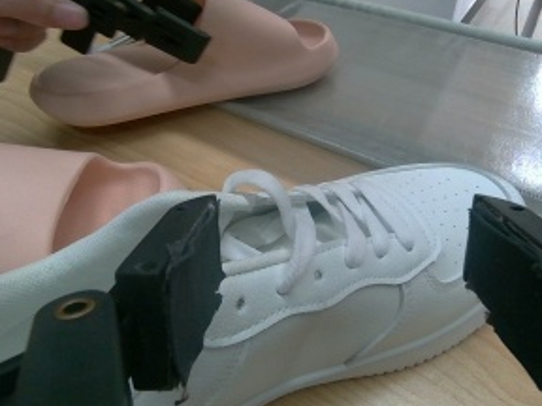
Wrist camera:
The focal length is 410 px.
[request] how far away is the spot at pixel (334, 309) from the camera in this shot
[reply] 14.4 centimetres
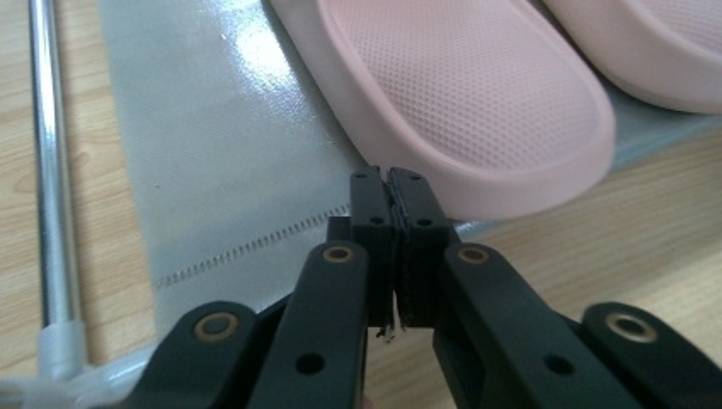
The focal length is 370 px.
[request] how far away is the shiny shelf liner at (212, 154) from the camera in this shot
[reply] 14.8 centimetres
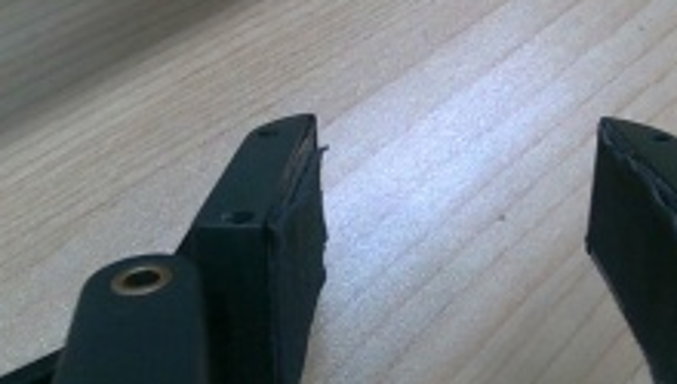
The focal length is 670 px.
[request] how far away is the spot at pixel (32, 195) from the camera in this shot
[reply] 13.0 centimetres
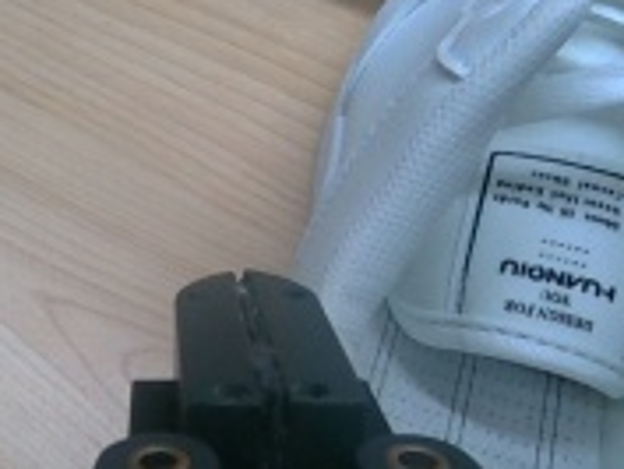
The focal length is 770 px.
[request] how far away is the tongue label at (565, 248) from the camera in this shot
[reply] 17.5 centimetres
